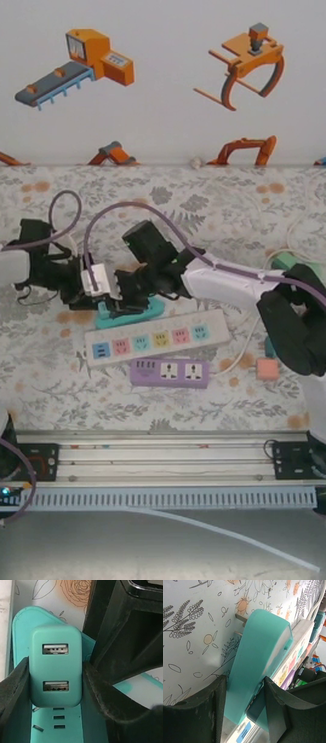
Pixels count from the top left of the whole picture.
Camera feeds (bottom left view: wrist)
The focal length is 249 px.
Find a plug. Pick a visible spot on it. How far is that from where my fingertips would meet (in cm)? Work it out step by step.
Where the fingertips would meet: at (58, 665), depth ≈ 14.9 cm
Plug: at (55, 663), depth ≈ 12.0 cm
Forward = object depth - fingertip depth = 12.0 - 14.9 = -2.9 cm
Right of the fingertips ≈ -0.1 cm
Down from the fingertips ≈ -0.5 cm
Distance = sqrt(forward^2 + right^2 + down^2) = sqrt((-2.9)^2 + (-0.1)^2 + (-0.5)^2) = 2.9 cm
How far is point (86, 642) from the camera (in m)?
0.16
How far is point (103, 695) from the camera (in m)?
0.09
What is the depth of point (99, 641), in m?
0.14
